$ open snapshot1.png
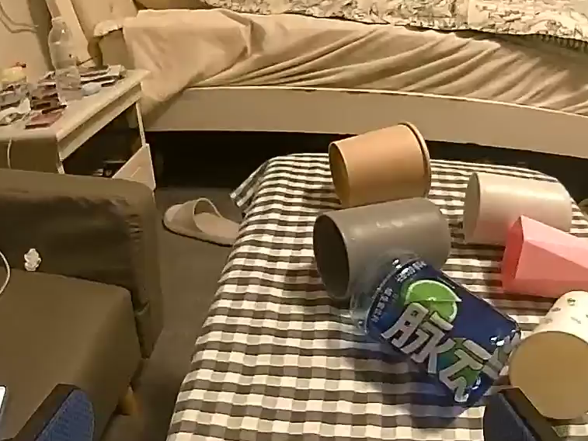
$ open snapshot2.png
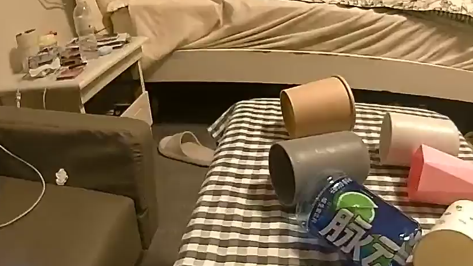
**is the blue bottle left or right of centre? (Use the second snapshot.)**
Right

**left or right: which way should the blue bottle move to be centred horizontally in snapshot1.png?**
Left

